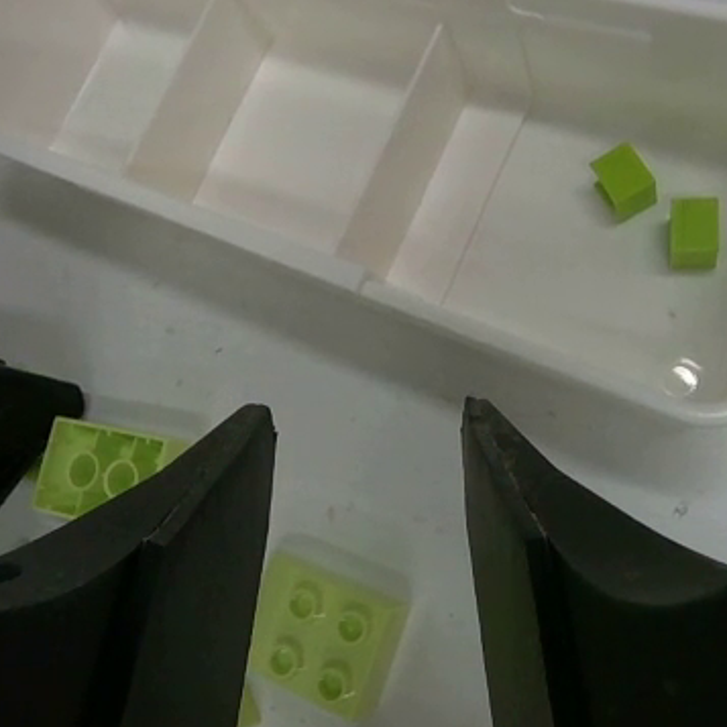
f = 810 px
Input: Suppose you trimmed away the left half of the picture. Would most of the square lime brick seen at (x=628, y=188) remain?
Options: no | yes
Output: yes
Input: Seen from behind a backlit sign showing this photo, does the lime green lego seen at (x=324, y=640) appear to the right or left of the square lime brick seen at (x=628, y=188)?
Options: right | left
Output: right
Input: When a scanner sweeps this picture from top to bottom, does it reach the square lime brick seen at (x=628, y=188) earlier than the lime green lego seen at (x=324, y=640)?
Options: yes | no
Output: yes
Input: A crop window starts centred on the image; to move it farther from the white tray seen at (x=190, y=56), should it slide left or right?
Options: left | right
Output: right
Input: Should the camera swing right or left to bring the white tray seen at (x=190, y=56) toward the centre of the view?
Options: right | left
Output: left
